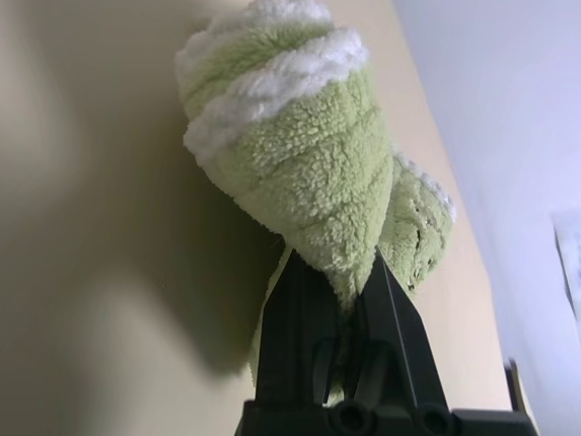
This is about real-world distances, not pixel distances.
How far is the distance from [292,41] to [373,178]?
3.7cm

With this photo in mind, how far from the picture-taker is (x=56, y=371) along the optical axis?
10.5 cm

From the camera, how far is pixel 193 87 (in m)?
0.091

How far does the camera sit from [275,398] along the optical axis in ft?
0.227

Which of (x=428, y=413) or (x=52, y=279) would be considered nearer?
(x=428, y=413)

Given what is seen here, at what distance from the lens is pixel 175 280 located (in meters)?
0.145

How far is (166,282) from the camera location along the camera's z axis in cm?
14.1

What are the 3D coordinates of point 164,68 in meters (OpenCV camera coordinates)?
(-0.052, -0.062, 0.166)

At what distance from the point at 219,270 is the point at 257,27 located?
102 millimetres

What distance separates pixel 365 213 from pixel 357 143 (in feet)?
0.053

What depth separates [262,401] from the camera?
6.7 cm

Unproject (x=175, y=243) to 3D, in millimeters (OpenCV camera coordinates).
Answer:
(-42, 10, 149)

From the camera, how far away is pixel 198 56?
0.297 feet

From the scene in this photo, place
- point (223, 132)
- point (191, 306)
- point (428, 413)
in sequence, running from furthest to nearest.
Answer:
point (191, 306), point (223, 132), point (428, 413)

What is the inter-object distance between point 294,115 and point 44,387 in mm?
93

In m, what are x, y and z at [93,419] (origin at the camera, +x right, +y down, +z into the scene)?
(-0.054, 0.055, 0.110)

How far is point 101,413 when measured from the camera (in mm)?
112

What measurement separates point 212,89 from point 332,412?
0.228 feet

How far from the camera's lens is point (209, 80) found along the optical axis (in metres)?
0.090

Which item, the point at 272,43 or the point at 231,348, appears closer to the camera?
the point at 272,43

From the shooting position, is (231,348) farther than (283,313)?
Yes

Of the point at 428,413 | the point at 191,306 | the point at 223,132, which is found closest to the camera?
the point at 428,413
